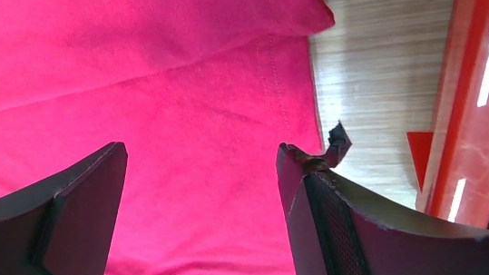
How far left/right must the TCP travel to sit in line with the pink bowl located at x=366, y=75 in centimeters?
Not visible

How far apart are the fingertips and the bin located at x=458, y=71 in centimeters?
9.6 cm

